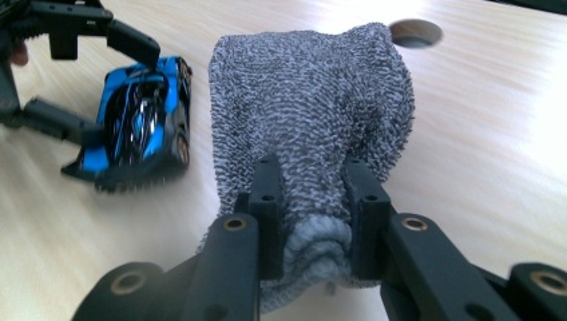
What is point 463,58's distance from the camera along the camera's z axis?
0.237 meters

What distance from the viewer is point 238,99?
10.2 centimetres

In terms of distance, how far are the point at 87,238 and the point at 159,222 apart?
0.047m

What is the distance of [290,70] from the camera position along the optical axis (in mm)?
98

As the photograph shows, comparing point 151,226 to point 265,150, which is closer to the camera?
point 265,150

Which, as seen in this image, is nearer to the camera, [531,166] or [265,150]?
[265,150]

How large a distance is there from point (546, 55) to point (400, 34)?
0.113 metres

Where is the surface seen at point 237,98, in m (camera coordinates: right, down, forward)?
(-0.016, -0.022, 0.102)

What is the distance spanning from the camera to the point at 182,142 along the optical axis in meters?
0.198

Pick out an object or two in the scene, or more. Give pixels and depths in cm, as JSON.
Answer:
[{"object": "grey cloth", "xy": [310, 121], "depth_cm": 8.7}]

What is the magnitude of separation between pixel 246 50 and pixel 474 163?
0.502ft

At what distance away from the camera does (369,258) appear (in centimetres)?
7.4

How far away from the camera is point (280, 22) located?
12.11 inches

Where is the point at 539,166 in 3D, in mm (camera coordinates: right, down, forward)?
(152, 4, 170)

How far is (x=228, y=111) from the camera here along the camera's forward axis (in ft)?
0.335

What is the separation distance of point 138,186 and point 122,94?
0.226 ft

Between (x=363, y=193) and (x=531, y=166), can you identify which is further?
(x=531, y=166)

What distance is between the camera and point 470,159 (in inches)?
7.06
